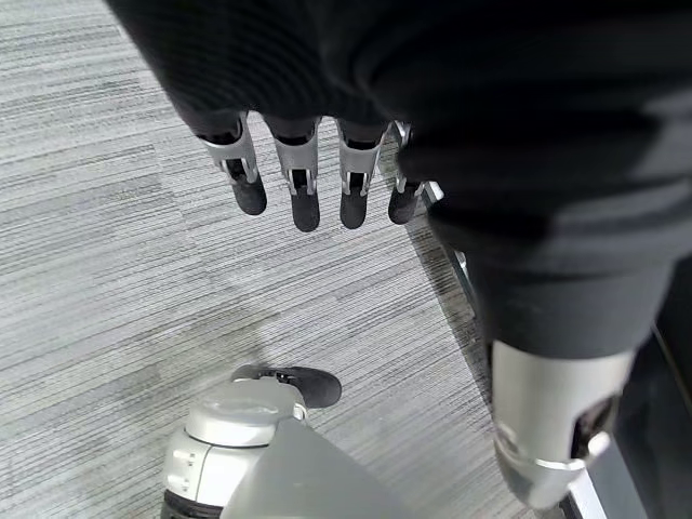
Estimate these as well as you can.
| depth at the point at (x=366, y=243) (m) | 0.590 |
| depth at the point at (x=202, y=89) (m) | 0.076 |
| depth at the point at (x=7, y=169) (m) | 0.471 |
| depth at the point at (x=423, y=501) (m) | 0.534 |
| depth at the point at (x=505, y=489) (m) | 0.570 |
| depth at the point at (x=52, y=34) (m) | 0.522 |
